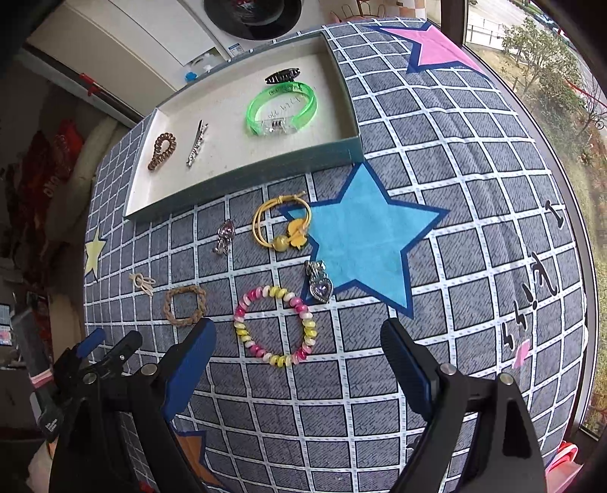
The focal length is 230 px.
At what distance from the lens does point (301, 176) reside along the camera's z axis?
201 mm

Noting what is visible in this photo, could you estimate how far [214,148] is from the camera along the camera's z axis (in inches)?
9.48

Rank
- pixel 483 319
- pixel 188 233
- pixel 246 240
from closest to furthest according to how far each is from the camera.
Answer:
1. pixel 483 319
2. pixel 246 240
3. pixel 188 233

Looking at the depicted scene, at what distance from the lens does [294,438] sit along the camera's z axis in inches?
6.39

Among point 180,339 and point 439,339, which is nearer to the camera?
point 439,339

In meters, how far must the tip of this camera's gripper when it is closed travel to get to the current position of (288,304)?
0.056

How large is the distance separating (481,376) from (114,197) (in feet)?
1.863

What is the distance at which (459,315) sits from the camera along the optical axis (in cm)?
13.9

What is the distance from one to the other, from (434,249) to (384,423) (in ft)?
0.466

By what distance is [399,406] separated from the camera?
14.1 centimetres

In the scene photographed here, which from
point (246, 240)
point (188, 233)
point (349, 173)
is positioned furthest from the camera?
point (188, 233)

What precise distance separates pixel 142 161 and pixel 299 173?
0.248 metres

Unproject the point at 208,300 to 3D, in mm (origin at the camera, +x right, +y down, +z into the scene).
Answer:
(-86, 40, 212)

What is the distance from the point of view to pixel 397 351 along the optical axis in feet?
0.285

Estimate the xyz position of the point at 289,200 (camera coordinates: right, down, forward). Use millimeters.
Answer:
(-6, -50, 195)

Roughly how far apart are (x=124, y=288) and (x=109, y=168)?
1.037 ft

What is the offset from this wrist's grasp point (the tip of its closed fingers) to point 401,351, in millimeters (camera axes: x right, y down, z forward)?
(41, 1, -46)

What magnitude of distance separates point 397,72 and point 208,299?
0.324 m

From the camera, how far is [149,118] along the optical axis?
0.337 metres

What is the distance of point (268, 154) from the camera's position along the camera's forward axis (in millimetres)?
213

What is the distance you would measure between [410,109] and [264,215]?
0.178 metres

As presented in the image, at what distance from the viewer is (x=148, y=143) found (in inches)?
10.83

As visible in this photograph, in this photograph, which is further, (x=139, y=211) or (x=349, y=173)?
(x=139, y=211)

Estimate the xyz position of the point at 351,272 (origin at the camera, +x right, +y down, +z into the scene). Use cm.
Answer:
(4.1, 1.0, 17.3)

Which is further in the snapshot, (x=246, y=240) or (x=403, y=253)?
(x=246, y=240)

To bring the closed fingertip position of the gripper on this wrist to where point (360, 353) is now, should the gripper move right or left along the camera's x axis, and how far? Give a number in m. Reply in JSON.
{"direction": "right", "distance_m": 0.047}

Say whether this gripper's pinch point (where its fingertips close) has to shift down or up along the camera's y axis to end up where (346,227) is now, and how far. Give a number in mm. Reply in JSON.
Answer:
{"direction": "up", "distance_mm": 61}
